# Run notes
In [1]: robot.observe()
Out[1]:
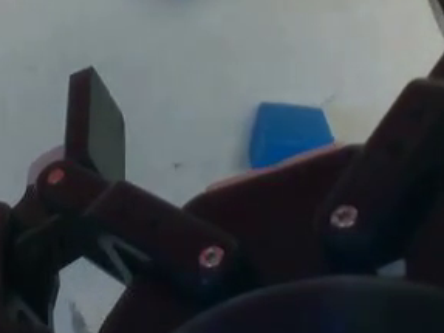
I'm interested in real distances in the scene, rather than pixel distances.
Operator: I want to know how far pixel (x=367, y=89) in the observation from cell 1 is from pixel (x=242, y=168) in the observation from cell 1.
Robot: 6.9 centimeters
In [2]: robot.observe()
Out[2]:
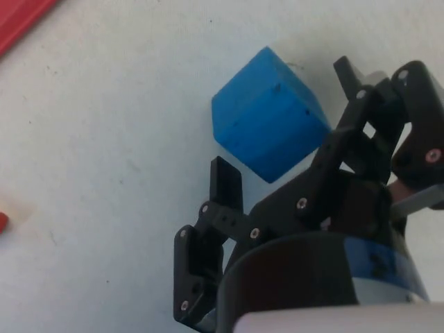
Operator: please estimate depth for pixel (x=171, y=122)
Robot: 28.3 centimeters
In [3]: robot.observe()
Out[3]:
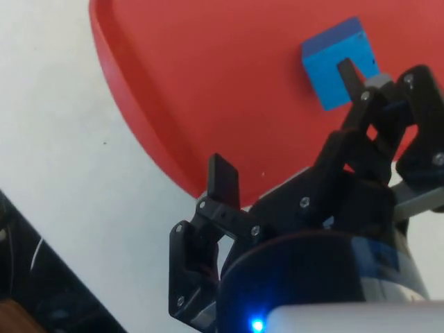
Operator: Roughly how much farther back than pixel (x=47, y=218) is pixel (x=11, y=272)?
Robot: 84.1 centimeters
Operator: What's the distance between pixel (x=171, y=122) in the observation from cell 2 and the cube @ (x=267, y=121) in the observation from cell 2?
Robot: 7.9 centimeters
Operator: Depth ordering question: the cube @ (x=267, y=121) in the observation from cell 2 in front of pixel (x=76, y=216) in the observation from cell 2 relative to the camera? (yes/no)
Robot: Yes
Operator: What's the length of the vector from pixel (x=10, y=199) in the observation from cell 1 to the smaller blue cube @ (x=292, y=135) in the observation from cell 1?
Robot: 14.1 centimeters
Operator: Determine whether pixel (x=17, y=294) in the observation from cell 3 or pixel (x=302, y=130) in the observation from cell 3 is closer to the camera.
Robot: Pixel (x=302, y=130) in the observation from cell 3
